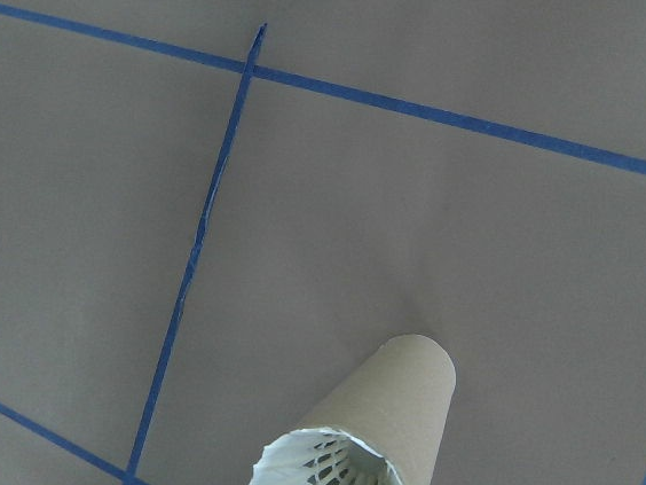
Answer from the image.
Which is the more faraway one, the bucket seen at 408,388 or the surface at 603,407?
(1) the surface at 603,407
(2) the bucket seen at 408,388
(1) the surface at 603,407

If I drew a straight line from the surface at 239,61 to the bucket seen at 408,388, how long would it be?
(1) 7.2 centimeters
(2) 3.5 centimeters
(3) 15.0 centimeters
(4) 31.3 centimeters
(4) 31.3 centimeters

What's the depth of the surface at 239,61 in this frame?
(1) 24.6 centimeters
(2) 47.0 centimeters
(3) 12.8 centimeters
(2) 47.0 centimeters

closer one? the surface at 222,192 / the surface at 561,396
(1) the surface at 222,192
(2) the surface at 561,396
(2) the surface at 561,396

